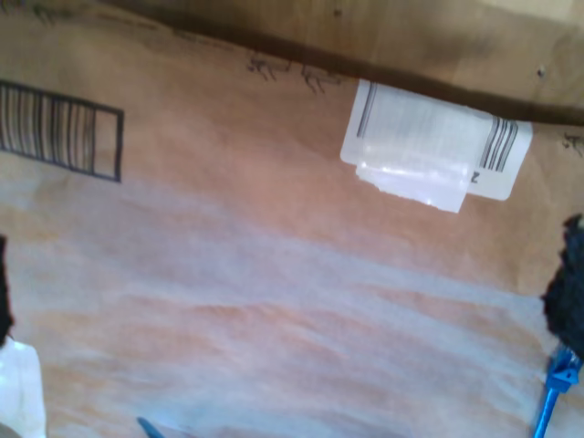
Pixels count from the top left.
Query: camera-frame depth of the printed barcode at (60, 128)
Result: I'd estimate 275 millimeters.
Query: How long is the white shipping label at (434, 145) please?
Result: It's 77 millimeters long.
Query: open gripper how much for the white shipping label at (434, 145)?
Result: Best guess: 44 millimeters.
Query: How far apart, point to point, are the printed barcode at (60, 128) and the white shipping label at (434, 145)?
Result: roughly 179 millimeters
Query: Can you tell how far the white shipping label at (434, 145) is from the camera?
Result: I'd estimate 242 millimeters.
